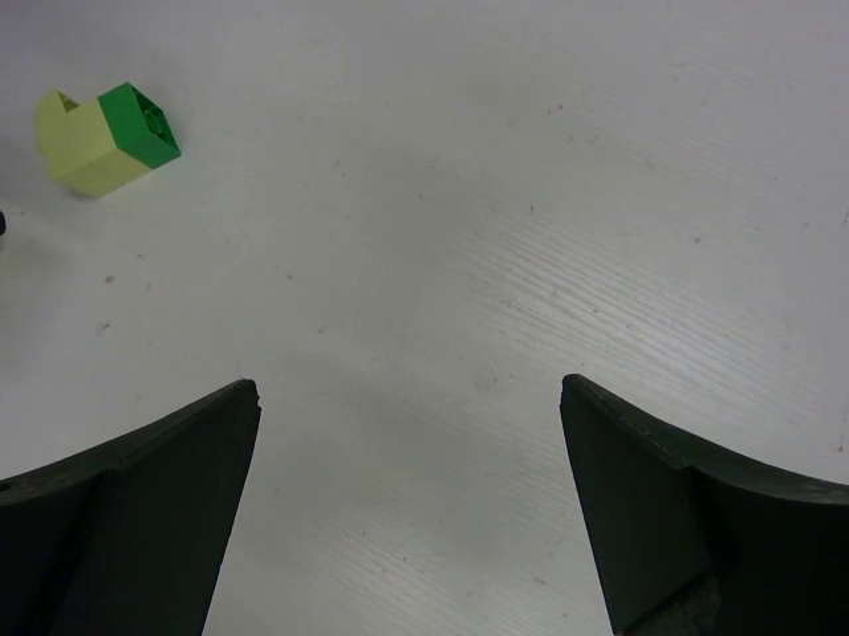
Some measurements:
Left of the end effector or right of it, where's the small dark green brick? left
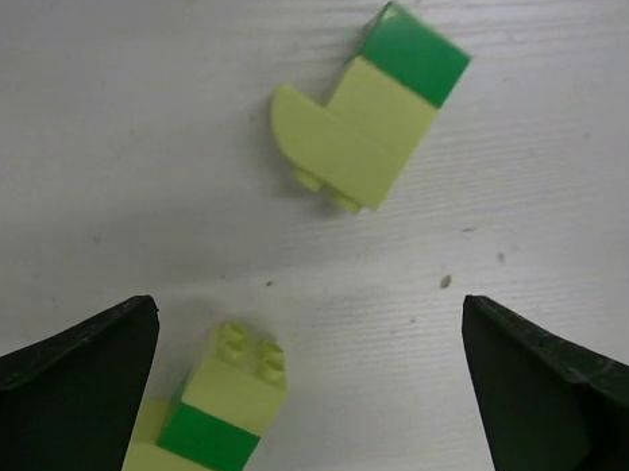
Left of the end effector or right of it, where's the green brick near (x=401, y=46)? right
